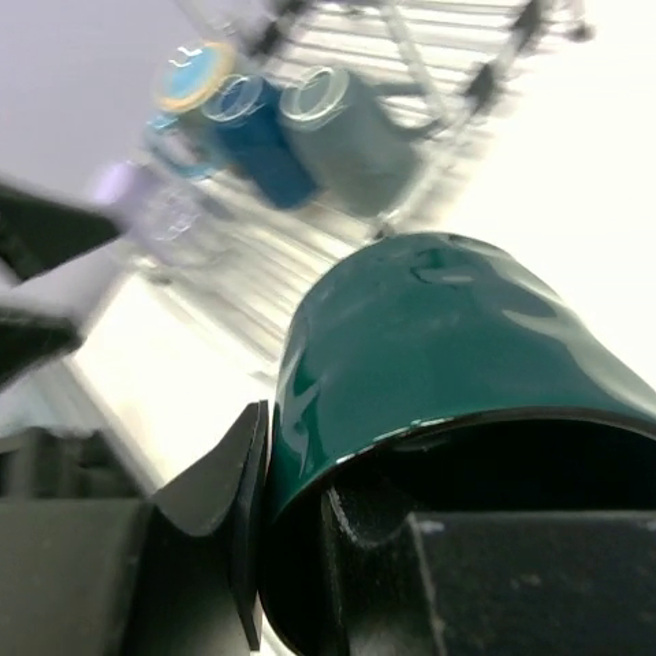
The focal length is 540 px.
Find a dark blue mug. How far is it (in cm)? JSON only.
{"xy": [241, 112], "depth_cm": 43.7}
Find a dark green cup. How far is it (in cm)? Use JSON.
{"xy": [432, 351], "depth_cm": 8.6}
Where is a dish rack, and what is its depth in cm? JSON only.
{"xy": [468, 41], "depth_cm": 54.2}
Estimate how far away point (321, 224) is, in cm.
55.9
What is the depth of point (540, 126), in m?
0.463
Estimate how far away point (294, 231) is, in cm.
57.7
